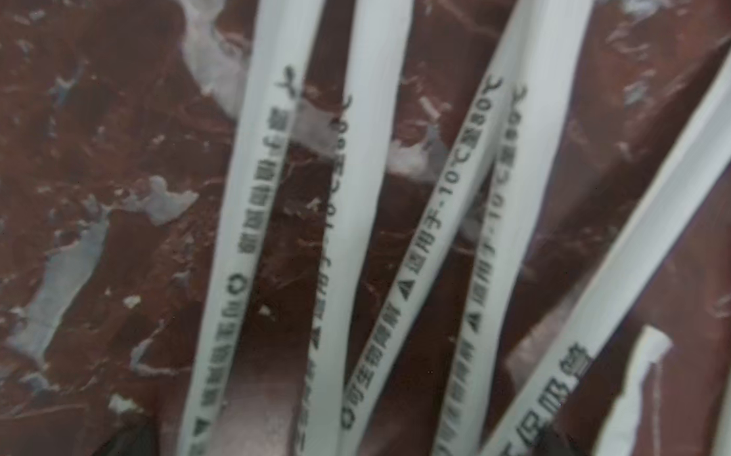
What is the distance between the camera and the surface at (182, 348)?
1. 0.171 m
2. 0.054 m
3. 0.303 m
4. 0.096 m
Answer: 4
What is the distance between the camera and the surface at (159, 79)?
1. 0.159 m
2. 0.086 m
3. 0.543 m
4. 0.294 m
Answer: 2
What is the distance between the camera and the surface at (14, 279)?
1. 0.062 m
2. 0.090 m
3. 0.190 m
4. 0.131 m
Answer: 2
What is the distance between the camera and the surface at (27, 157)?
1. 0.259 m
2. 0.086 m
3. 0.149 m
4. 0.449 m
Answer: 2
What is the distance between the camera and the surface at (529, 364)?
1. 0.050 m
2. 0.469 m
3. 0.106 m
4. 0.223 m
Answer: 3
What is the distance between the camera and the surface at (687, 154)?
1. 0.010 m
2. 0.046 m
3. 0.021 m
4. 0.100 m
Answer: 4
